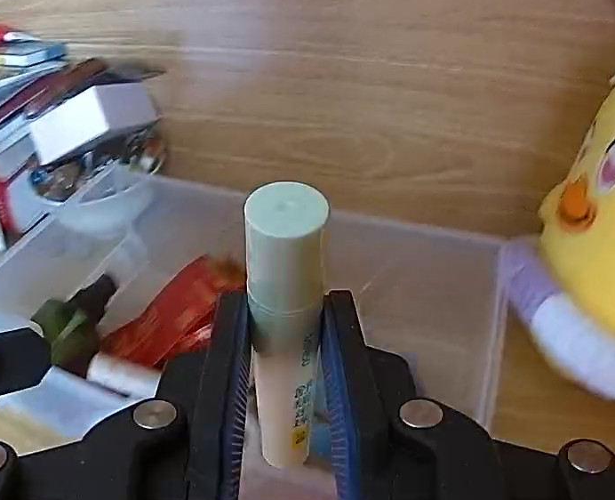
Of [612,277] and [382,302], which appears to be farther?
[382,302]

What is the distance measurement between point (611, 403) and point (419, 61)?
24.9 centimetres

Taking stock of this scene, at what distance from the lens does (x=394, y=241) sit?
1.002 ft

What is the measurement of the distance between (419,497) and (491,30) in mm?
315

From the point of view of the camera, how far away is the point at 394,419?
3.20 inches

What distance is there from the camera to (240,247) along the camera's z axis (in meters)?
0.348

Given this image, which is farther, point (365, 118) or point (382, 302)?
point (365, 118)

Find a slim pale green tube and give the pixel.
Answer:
(285, 296)

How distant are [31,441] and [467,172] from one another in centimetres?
33.3

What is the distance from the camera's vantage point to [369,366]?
9.6 centimetres

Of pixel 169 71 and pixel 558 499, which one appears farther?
pixel 169 71

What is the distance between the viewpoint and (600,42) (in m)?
0.295

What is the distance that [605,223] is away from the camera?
23.3 cm

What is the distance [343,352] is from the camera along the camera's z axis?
99mm

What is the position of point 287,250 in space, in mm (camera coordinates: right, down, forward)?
(-4, 0, 103)

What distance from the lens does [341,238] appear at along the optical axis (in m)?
0.320

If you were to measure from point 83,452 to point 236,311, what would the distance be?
0.050 metres

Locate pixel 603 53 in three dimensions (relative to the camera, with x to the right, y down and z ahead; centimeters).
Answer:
(19.2, -11.8, 29.8)
